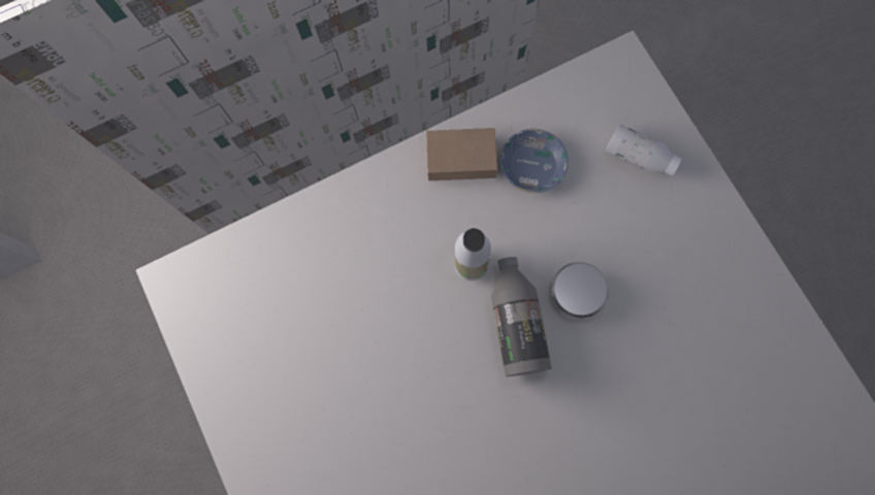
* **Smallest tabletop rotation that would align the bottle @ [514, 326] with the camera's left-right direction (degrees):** 81
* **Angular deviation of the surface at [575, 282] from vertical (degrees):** 90
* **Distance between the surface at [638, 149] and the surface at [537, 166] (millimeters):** 157
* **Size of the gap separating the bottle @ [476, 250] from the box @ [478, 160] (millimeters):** 115
